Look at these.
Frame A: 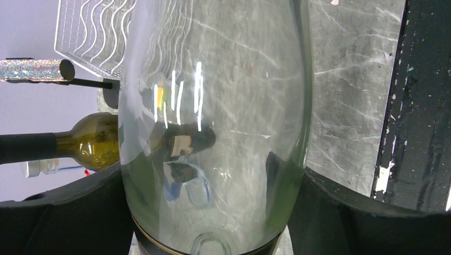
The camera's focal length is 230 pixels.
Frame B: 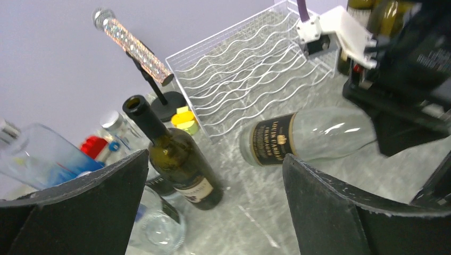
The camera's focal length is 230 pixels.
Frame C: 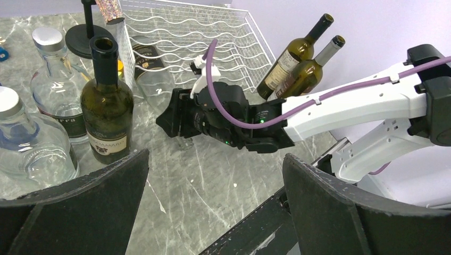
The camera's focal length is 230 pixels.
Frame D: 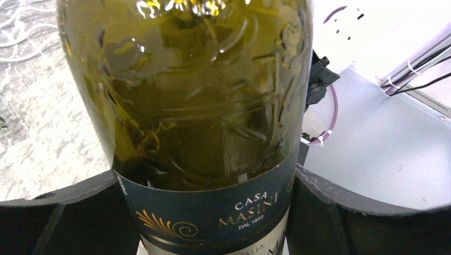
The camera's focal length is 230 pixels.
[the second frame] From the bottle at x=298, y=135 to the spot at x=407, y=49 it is 15.8 centimetres.
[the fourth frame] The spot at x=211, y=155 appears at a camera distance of 6.5 centimetres.
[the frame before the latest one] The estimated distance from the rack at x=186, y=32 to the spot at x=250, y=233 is 64.0 centimetres.
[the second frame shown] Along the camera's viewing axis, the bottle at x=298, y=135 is 32.1 centimetres out.
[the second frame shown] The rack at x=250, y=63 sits 72.5 centimetres from the camera.
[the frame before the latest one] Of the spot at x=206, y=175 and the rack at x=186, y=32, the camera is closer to the spot at x=206, y=175.
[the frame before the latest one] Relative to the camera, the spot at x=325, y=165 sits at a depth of 52.1 centimetres.
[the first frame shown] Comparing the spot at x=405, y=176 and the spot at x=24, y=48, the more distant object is the spot at x=24, y=48.
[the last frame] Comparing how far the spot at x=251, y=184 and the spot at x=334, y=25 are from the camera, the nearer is the spot at x=251, y=184.
